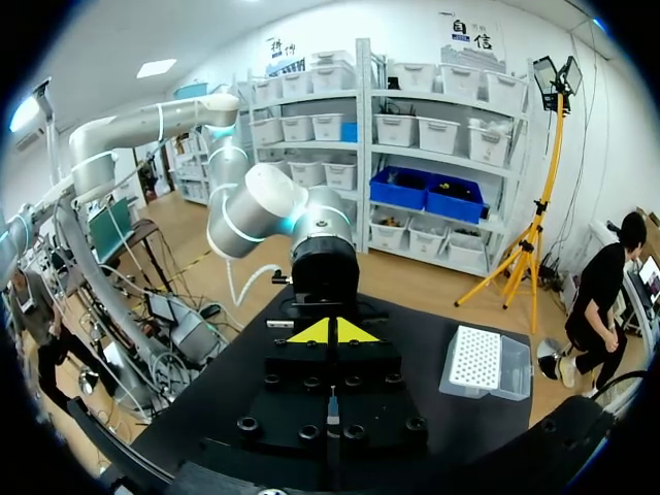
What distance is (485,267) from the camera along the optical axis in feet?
4.941

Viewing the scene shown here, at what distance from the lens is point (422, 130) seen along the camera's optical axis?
48.74 inches

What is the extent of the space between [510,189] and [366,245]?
4.593 feet

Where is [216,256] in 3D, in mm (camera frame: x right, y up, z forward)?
(-1219, -157, 2013)

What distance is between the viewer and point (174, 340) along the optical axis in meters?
0.818

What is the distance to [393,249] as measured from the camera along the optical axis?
1.783 m

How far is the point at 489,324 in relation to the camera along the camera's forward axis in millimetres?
1183

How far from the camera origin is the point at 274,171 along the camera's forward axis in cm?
32.1

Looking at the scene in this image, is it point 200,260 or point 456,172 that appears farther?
point 200,260

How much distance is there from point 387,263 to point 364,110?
4.092ft

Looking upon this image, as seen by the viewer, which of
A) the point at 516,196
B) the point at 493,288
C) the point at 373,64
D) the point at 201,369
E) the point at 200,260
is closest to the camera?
the point at 201,369

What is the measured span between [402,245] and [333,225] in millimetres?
1578

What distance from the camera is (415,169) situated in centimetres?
188.0

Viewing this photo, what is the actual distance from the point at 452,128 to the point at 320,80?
1081 millimetres

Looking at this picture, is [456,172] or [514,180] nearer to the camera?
[514,180]

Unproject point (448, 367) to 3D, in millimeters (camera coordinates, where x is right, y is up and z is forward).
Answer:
(213, -238, 317)

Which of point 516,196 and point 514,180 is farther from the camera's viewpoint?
point 514,180

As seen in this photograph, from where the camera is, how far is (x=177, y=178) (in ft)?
11.019

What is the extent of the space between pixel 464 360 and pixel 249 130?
259.4cm

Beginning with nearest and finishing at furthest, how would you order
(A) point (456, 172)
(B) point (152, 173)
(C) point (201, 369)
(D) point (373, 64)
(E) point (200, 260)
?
(C) point (201, 369)
(D) point (373, 64)
(A) point (456, 172)
(E) point (200, 260)
(B) point (152, 173)

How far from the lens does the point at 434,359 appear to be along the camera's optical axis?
0.370 meters

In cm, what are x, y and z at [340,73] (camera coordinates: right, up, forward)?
(5.1, 130.1, 133.1)

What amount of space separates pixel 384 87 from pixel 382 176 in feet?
2.553
